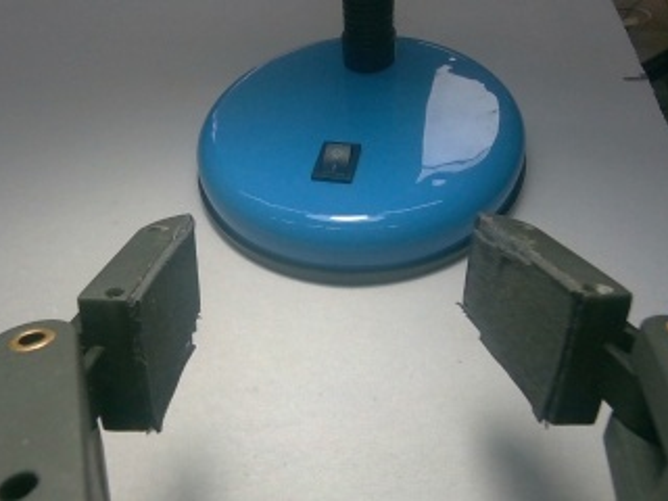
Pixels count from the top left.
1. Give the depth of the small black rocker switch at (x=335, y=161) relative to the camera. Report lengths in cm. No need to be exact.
17cm
